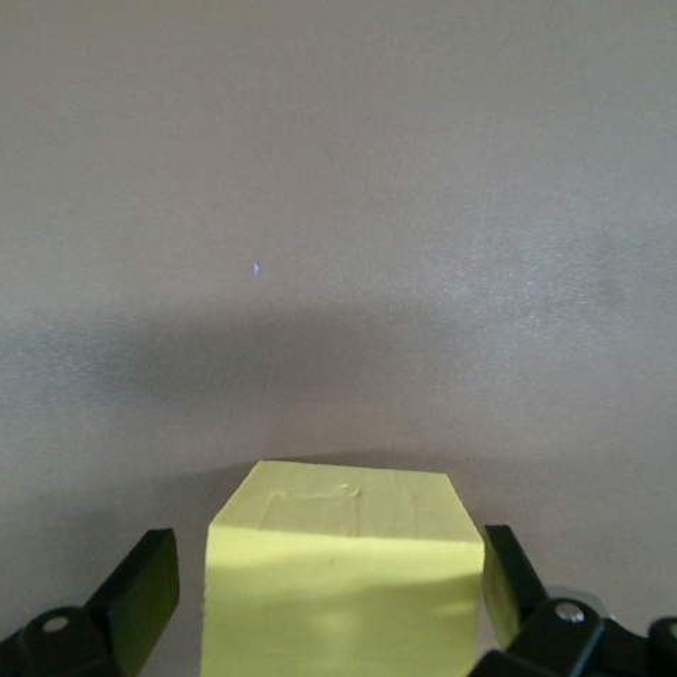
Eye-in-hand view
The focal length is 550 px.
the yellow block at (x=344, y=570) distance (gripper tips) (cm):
4.7
